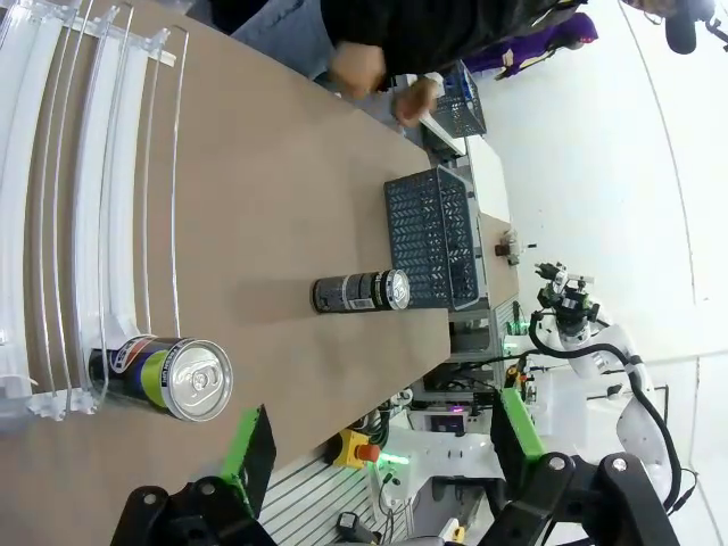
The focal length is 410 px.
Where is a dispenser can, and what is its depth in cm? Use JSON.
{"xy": [165, 377], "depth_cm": 23.2}
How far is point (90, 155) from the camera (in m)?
0.31
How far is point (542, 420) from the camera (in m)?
2.88
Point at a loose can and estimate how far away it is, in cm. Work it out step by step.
Location: (362, 291)
Edge pixels: (359, 273), (361, 311)
Size in the image = √((361 - 359)² + (311 - 273)²) = 38 px
Physical size ≈ 5.3 cm
Distance = focal length × physical size / size in the image = 410 × 5.3 / 38 = 57.2 cm
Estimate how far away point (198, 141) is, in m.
0.43
